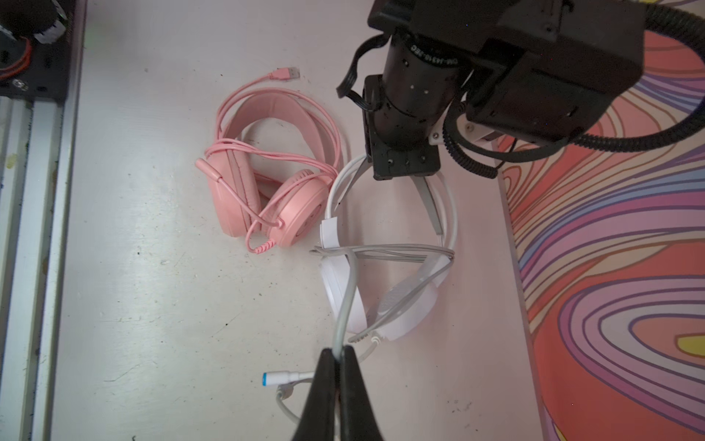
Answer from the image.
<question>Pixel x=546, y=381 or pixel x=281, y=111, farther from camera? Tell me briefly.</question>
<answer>Pixel x=546, y=381.</answer>
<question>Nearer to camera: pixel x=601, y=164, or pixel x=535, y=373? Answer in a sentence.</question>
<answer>It looks like pixel x=601, y=164 is nearer.</answer>
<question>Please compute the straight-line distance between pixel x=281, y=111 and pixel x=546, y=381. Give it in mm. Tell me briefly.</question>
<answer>approx 670 mm</answer>
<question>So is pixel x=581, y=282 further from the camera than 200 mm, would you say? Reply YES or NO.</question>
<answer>YES</answer>
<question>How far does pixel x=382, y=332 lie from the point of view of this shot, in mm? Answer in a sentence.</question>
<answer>The depth is 270 mm.</answer>
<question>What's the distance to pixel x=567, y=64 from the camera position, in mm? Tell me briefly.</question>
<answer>130 mm, roughly.</answer>
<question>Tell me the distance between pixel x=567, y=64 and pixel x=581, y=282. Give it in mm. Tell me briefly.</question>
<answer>approx 456 mm</answer>
